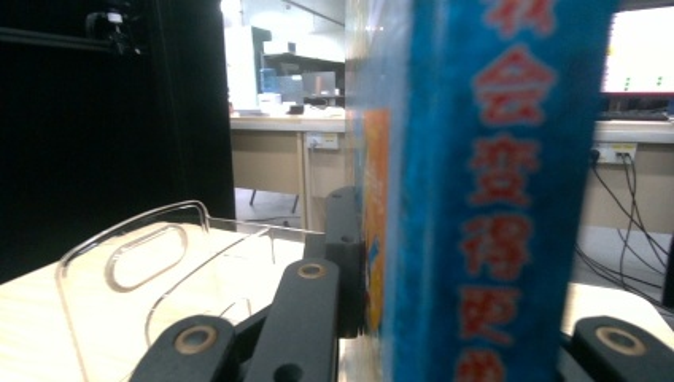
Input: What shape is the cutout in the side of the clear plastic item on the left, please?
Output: A rounded oblong
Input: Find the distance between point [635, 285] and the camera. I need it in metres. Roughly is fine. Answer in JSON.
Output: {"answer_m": 1.4}
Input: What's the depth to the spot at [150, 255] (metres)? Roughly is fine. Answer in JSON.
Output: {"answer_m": 0.3}
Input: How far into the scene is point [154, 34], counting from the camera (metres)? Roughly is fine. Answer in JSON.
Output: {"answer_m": 1.4}
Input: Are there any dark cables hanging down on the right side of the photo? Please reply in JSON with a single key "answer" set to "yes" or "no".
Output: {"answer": "yes"}
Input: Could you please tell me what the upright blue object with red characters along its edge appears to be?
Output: A book
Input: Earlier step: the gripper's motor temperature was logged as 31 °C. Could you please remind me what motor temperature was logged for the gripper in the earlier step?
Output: 31 °C
